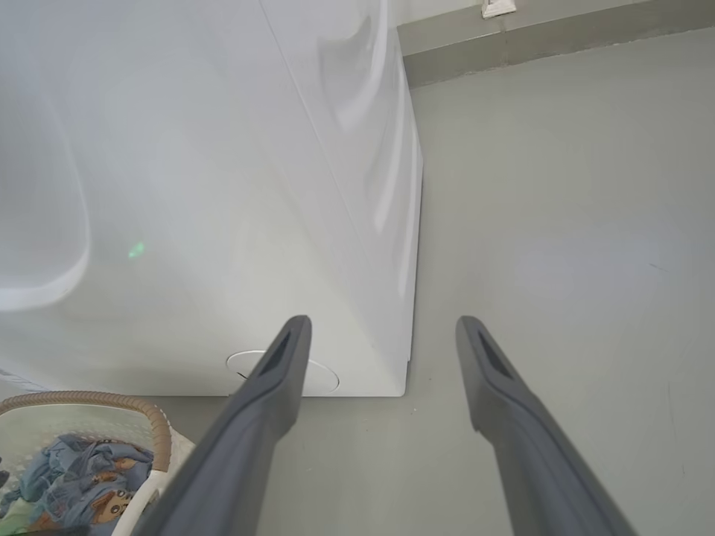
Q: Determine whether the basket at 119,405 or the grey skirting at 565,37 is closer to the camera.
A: the basket
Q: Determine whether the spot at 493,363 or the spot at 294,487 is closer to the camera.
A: the spot at 493,363
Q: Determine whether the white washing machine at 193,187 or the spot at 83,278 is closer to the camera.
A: the white washing machine at 193,187
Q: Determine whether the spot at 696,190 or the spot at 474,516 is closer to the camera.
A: the spot at 474,516
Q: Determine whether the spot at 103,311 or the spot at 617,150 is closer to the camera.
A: the spot at 103,311
